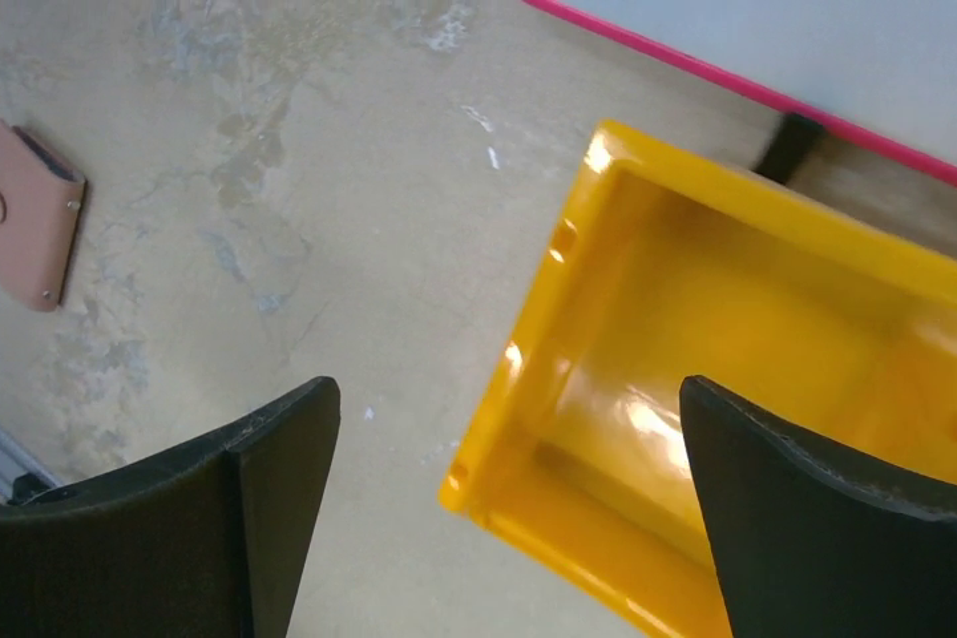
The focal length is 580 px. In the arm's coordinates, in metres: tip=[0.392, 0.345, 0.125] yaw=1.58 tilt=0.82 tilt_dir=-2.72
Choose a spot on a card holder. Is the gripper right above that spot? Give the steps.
Card holder: pixel (28, 192)
Where the gripper would land: (609, 326)
Error right in the picture ≈ -0.371 m
Error up in the picture ≈ 0.066 m
Picture right, in the arm's axes = (cos(yaw), sin(yaw)) = (cos(1.58), sin(1.58)) = (-0.009, 1.000)
Picture up, in the arm's axes = (-sin(yaw), cos(yaw)) = (-1.000, -0.009)
Move = error right * picture right + error up * picture up = -0.371 * (-0.009, 1.000) + 0.066 * (-1.000, -0.009) = (-0.063, -0.372) m
Target = tip + move = (0.392, 0.345) + (-0.063, -0.372) = (0.329, -0.027) m
Length of the move = sqrt((-0.063)^2 + (-0.372)^2) = 0.377 m
Lined up (within 0.02 m)? 0.377 >= 0.02, so no
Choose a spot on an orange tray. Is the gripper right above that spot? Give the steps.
Orange tray: pixel (709, 278)
Where the gripper would land: (609, 326)
Error right in the picture ≈ 0.039 m
Error up in the picture ≈ 0.022 m
Picture right, in the arm's axes = (cos(yaw), sin(yaw)) = (cos(1.58), sin(1.58)) = (-0.009, 1.000)
Picture up, in the arm's axes = (-sin(yaw), cos(yaw)) = (-1.000, -0.009)
Move = error right * picture right + error up * picture up = 0.039 * (-0.009, 1.000) + 0.022 * (-1.000, -0.009) = (-0.022, 0.039) m
Target = tip + move = (0.392, 0.345) + (-0.022, 0.039) = (0.370, 0.384) m
Length of the move = sqrt((-0.022)^2 + 0.039^2) = 0.045 m
Lined up (within 0.02 m)? 0.045 >= 0.02, so no
